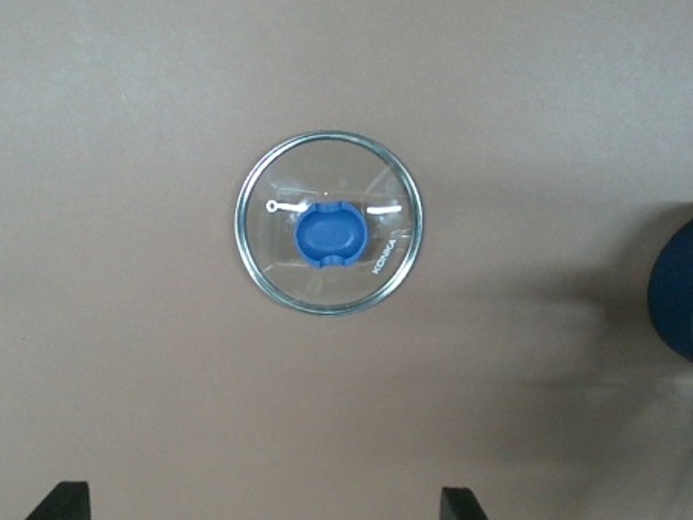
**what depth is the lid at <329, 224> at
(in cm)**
Depth: 50.1 cm.

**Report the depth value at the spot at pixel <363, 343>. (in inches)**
23.0 in from the camera.

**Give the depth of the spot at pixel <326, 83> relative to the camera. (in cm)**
The depth is 53.4 cm.

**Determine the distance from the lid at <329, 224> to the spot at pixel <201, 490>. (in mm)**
Estimated: 328 mm.

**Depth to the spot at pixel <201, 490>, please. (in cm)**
Roughly 60.9 cm from the viewpoint.

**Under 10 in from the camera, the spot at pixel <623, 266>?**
no

